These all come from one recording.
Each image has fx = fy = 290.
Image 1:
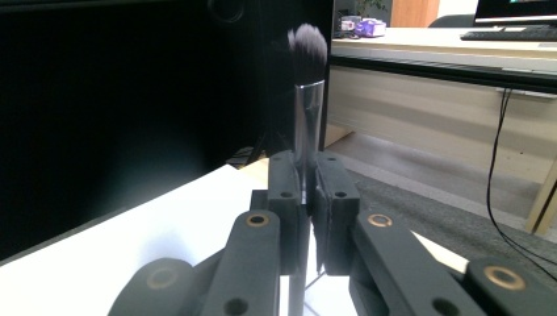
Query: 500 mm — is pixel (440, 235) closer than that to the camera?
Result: nope
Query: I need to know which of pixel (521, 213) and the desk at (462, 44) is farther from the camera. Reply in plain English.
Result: pixel (521, 213)
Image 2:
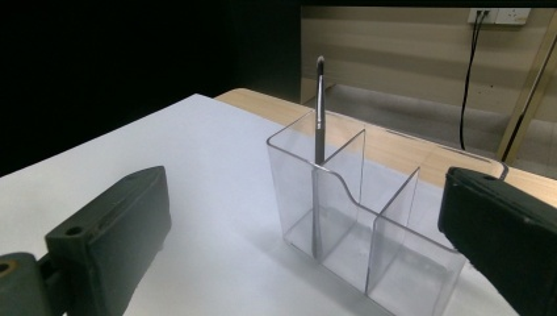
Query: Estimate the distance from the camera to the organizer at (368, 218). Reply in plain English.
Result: I'd estimate 156 mm.
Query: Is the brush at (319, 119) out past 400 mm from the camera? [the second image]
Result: nope
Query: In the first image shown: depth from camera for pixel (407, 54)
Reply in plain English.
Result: 1091 mm or so.
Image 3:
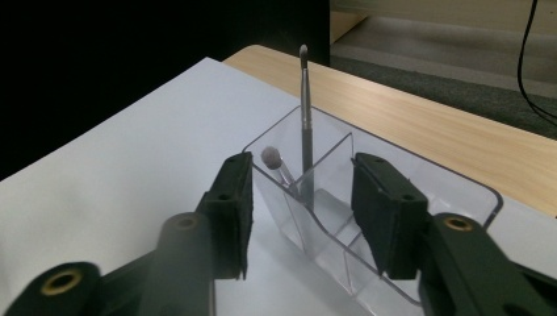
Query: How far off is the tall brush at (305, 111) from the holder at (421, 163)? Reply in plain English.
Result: It's about 81 mm.
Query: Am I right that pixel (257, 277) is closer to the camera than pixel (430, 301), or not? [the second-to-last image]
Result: nope
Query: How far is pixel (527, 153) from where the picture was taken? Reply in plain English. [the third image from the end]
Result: Roughly 1077 mm from the viewpoint.
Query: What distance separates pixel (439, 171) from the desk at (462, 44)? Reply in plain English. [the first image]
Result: They're about 761 mm apart.
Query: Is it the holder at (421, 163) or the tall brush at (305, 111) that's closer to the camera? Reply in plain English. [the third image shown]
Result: I'd say the holder.
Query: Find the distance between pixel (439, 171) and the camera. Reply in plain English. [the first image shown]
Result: It's roughly 1617 mm from the lens.
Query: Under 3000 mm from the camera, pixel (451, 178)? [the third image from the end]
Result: yep
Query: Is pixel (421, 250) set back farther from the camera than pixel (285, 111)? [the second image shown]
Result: nope
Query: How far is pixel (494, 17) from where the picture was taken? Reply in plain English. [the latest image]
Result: 1048 mm or so.
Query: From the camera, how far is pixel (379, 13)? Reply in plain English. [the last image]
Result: Pixel (379, 13) sits about 1366 mm away.
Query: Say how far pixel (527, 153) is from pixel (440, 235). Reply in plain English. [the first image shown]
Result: Approximately 456 mm.
